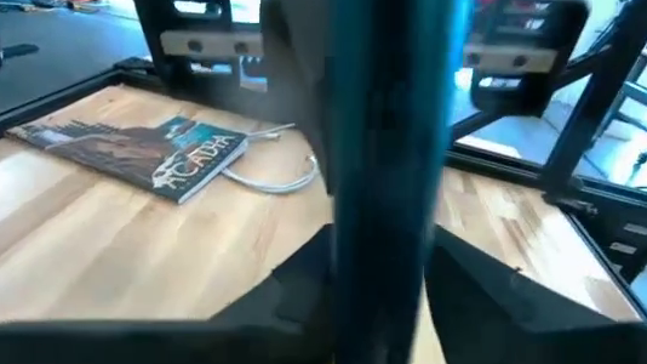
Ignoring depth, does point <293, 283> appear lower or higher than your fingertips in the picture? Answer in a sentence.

In the picture, point <293, 283> appears lower than the fingertips.

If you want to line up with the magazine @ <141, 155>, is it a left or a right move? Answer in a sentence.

For alignment with the magazine @ <141, 155>, the direction of travel is left.

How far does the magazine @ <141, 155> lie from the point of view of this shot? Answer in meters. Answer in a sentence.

From the look of it, the magazine @ <141, 155> is 0.447 meters from the camera.

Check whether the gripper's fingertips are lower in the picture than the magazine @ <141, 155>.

Yes.

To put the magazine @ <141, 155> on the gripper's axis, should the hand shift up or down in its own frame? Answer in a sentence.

To aim directly at the magazine @ <141, 155>, the end effector must shift, in its own frame, down.

